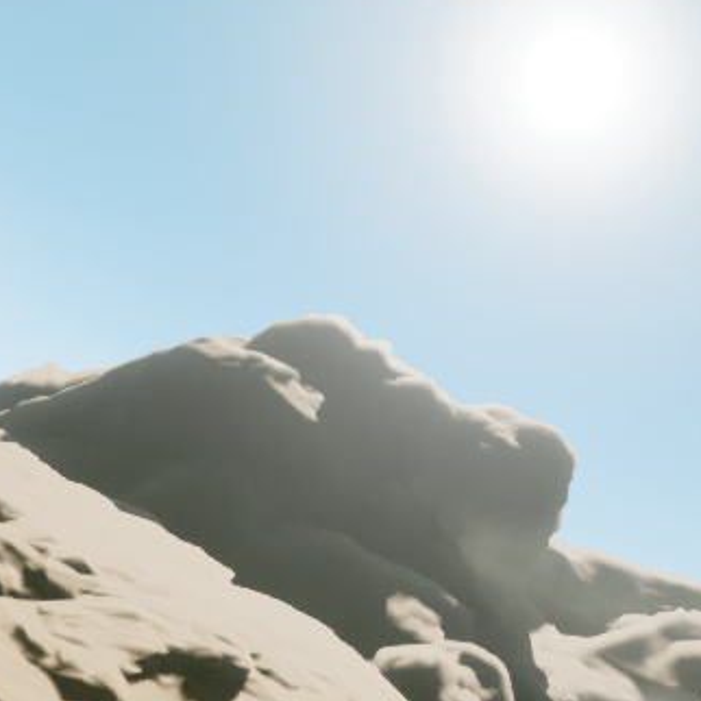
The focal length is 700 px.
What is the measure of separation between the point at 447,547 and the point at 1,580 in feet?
150

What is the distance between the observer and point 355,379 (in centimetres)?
6733

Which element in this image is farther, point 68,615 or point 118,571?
point 118,571

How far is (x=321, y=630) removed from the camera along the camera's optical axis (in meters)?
28.5

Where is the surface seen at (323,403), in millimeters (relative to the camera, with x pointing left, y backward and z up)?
(2585, -58914, -4858)

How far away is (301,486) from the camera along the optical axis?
53.6 meters

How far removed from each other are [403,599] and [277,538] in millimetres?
9379

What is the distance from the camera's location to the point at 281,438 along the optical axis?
2116 inches

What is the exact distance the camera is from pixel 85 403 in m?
54.6

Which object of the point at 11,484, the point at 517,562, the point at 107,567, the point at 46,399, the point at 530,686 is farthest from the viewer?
the point at 517,562

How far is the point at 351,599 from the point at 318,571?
309 cm

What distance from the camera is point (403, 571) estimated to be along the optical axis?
4557 centimetres

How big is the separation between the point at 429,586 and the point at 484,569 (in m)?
16.3

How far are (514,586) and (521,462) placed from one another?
36.8ft

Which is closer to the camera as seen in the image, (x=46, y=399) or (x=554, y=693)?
(x=46, y=399)

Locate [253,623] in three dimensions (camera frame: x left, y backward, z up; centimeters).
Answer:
(307, -2069, -866)

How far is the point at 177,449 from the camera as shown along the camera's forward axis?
5055cm

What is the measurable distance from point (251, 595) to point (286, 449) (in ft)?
81.3

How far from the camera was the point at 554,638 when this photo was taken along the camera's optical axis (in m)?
77.7

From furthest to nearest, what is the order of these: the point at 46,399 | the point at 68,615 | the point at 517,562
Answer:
the point at 517,562, the point at 46,399, the point at 68,615

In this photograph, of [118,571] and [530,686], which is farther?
[530,686]

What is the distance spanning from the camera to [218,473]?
47.3 meters

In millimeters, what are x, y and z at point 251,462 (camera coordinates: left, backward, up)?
(7429, -49909, -8433)
